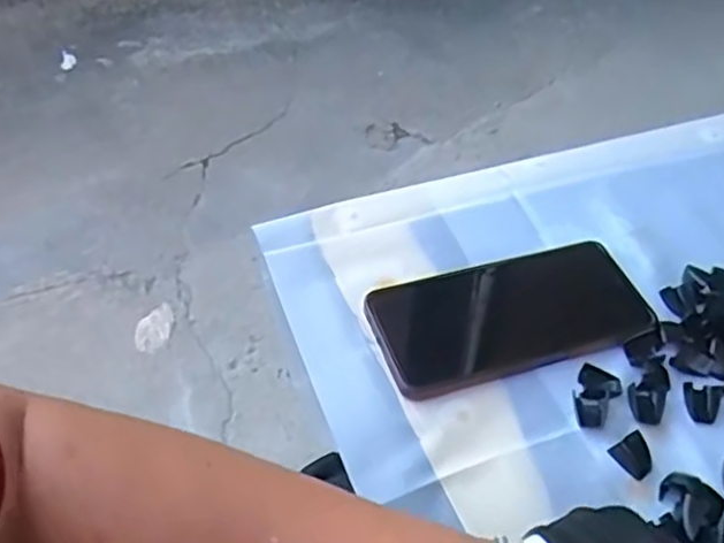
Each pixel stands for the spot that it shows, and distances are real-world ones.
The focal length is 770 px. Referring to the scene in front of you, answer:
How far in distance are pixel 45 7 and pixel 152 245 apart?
59.4 centimetres

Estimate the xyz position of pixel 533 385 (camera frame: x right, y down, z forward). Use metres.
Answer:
(0.097, 0.065, 0.428)

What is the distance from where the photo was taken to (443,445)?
406 millimetres

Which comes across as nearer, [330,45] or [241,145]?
[241,145]

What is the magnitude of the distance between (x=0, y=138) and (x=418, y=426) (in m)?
1.05

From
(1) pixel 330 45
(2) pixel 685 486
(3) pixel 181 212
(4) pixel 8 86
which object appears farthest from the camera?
(1) pixel 330 45

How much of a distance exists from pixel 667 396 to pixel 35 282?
34.91 inches

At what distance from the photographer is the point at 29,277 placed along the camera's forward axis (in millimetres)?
1064

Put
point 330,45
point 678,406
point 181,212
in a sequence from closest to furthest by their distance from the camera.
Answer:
point 678,406 → point 181,212 → point 330,45

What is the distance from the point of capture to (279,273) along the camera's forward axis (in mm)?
479

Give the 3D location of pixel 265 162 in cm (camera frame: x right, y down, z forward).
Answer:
(-15.7, -17.7, 125.3)

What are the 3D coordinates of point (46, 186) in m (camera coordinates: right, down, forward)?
(-0.475, -0.127, 1.170)

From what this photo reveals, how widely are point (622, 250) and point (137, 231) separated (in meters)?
0.80

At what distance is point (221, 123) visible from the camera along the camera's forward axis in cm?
128.3

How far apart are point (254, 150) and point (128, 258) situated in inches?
11.67

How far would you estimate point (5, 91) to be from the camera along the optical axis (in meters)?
1.28

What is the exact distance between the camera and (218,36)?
1418 millimetres

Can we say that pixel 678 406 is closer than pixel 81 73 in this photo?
Yes

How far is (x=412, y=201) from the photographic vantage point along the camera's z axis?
53.0cm

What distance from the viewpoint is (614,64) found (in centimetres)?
151.3

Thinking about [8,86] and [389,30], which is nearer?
[8,86]

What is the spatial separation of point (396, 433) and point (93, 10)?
1.27 meters

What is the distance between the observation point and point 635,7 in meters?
1.63
